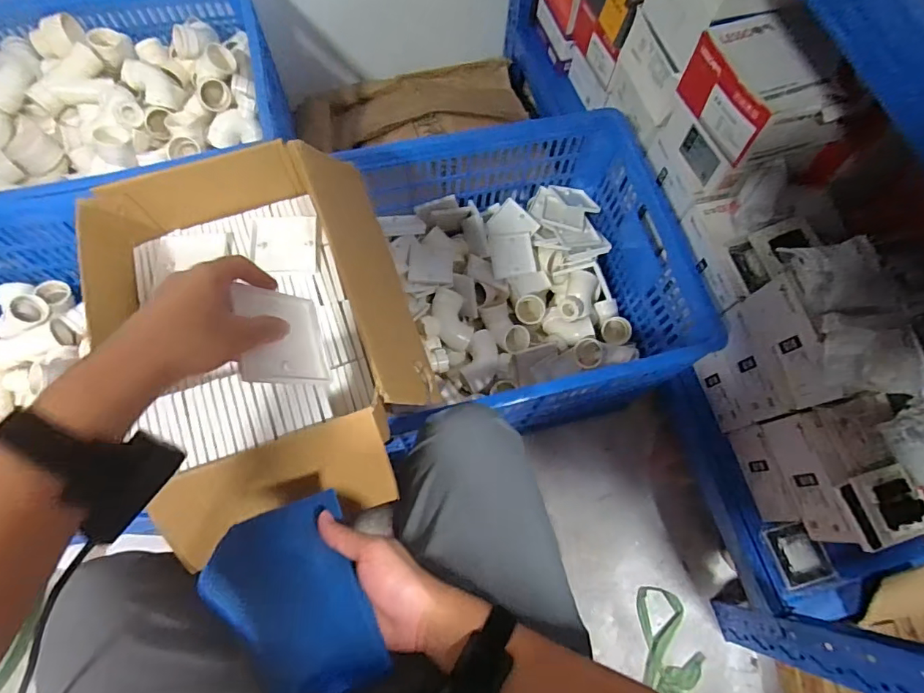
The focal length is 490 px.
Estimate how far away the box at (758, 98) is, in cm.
69.8
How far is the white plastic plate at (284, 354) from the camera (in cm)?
42.0
